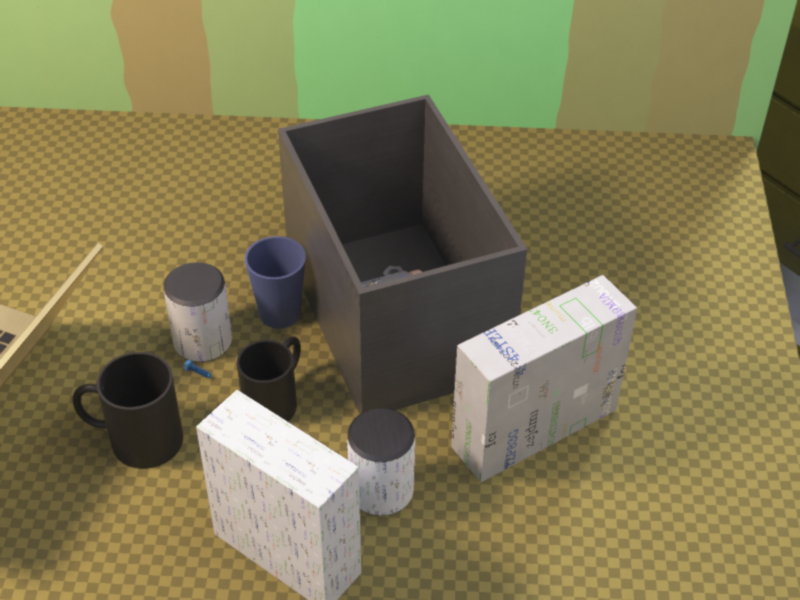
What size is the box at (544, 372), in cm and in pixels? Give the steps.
Real size ≈ 23.1 cm
Opposite edges: (453, 422), (632, 326)
Apparent size = sqrt((632 - 453)^2 + (422 - 326)^2) = 203 px
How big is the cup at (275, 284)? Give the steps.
Real size ≈ 11.7 cm
Opposite edges: (275, 236), (275, 327)
Apparent size = 327 - 236 = 91 px
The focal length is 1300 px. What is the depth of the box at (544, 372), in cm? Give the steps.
Distance = focal length * real size / apparent size = 1300 * 23.1 / 203 = 147.9 cm
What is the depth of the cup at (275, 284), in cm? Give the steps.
Distance = focal length * real size / apparent size = 1300 * 11.7 / 91 = 167.1 cm
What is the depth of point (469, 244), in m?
1.633
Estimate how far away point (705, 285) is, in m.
1.735
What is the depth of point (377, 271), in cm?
174.4
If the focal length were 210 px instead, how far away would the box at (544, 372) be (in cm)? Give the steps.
Distance = focal length * real size / apparent size = 210 * 23.1 / 203 = 23.9 cm
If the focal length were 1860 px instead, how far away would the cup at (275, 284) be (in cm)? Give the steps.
Distance = focal length * real size / apparent size = 1860 * 11.7 / 91 = 239.1 cm
